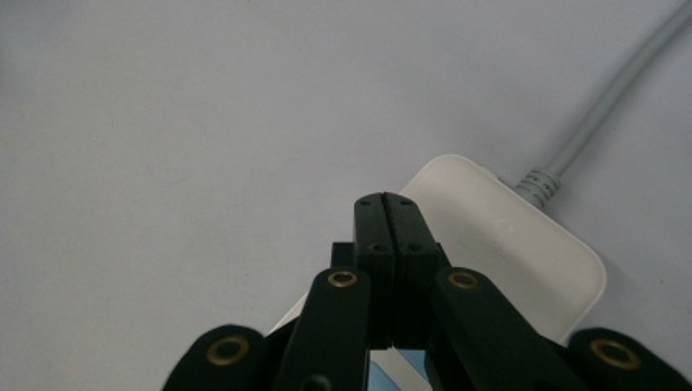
If I'm looking through this camera, how far away is the point at column 115, row 210?
A. 15 inches
B. 8 inches
-> B
distance from camera to the point at column 306, row 240?
A. 6 inches
B. 14 inches
-> A
What's the camera's distance to the point at column 485, row 52?
A. 14 inches
B. 3 inches
C. 7 inches
D. 1 inch
-> C
How distant is the point at column 359, row 308 from the point at column 26, row 238?
A. 6 inches
B. 4 inches
C. 9 inches
-> C
What's the depth of the point at column 26, row 238 in this frame?
A. 8 inches
B. 5 inches
-> A
The point at column 446, row 93 is how far from the camera?
A. 2 inches
B. 7 inches
C. 3 inches
-> B
